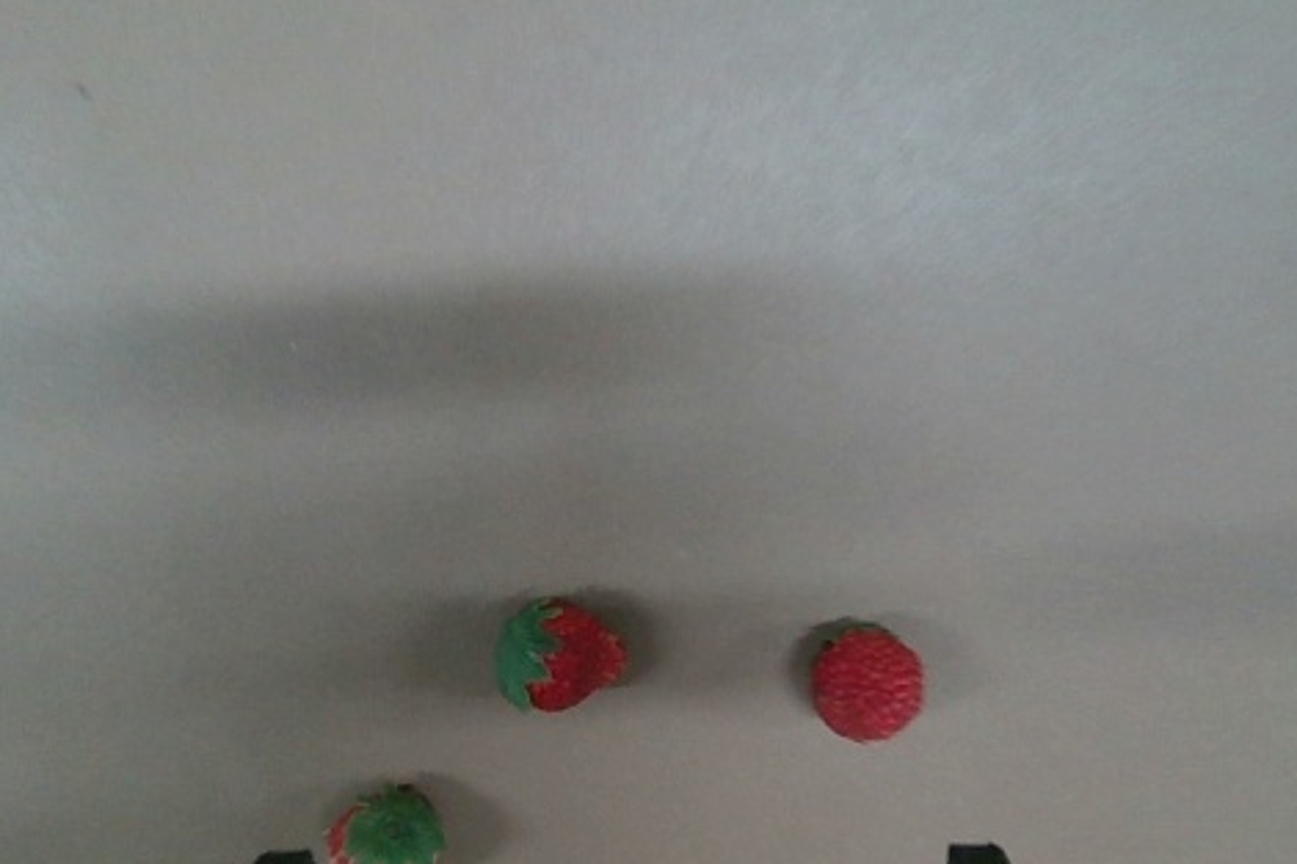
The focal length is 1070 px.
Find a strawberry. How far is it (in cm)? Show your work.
Pixel: (867, 680)
Edges: (830, 728), (901, 643)
Span in pixels = sqrt((901 - 830)^2 + (728 - 643)^2) = 111 px
Real span ≈ 3.0 cm
Distance = focal length * real span / span in pixels = 1070 * 3.0 / 111 = 28.9 cm
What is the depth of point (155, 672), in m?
0.315
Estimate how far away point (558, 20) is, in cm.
27.5
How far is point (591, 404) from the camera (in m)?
0.298
